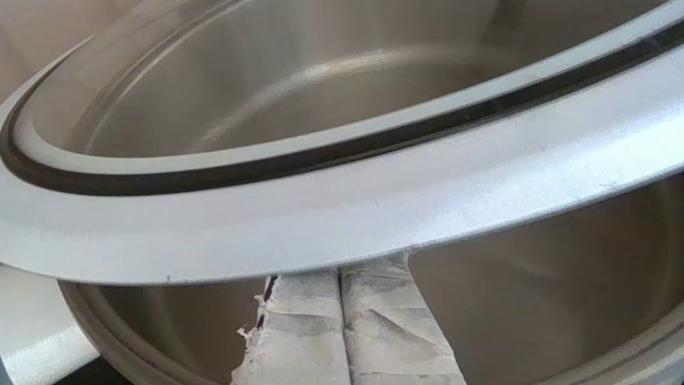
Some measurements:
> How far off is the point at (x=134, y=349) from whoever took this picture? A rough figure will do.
roughly 18 cm
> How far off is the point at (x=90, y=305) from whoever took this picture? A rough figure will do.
roughly 20 cm
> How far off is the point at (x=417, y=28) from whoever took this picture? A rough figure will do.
roughly 36 cm
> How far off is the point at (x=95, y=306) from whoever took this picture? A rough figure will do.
roughly 20 cm
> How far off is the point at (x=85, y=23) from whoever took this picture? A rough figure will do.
roughly 38 cm
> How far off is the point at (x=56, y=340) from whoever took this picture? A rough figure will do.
roughly 22 cm
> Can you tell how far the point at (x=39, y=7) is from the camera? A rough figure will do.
roughly 36 cm
